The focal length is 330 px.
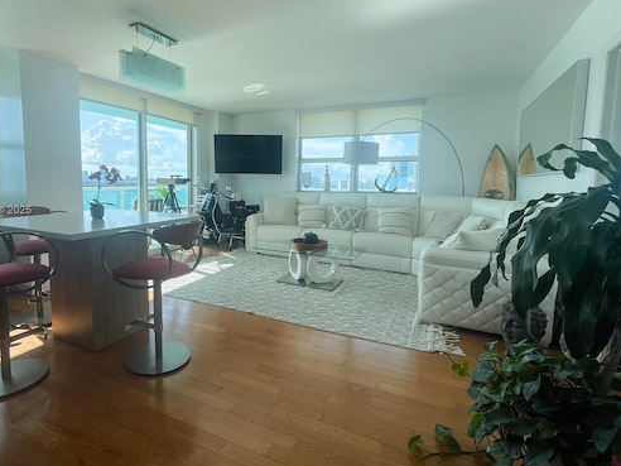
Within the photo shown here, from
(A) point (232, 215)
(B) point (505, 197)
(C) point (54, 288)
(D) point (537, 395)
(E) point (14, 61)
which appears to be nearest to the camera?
(D) point (537, 395)

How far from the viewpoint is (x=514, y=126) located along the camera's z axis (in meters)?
4.64

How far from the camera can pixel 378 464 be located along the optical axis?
1484 mm

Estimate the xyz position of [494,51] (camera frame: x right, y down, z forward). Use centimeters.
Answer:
(168, -171, 317)

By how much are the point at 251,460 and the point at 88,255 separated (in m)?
1.54

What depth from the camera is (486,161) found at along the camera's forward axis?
4.80 metres

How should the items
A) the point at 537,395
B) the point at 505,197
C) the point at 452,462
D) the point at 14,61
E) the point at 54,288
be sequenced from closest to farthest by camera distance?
the point at 537,395
the point at 452,462
the point at 54,288
the point at 14,61
the point at 505,197

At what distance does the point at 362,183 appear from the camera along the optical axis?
552cm

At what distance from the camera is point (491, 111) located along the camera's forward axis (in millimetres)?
4702

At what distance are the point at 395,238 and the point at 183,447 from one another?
3.50 metres

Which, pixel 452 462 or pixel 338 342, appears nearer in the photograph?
pixel 452 462

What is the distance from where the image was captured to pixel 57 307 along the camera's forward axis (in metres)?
2.19

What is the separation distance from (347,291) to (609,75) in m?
2.54

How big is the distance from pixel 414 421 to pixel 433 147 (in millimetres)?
4143

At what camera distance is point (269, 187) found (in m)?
6.06

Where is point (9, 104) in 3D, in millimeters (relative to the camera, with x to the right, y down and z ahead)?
(-3008, -1283, 2865)

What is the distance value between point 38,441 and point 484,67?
466 cm

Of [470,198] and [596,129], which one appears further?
[470,198]

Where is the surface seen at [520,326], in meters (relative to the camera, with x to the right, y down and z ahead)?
(1.43, 0.63, 2.51)

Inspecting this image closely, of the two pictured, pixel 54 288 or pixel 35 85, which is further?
pixel 35 85

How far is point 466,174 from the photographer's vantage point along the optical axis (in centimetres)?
496

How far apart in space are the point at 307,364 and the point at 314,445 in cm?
65

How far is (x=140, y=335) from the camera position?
2.42 meters
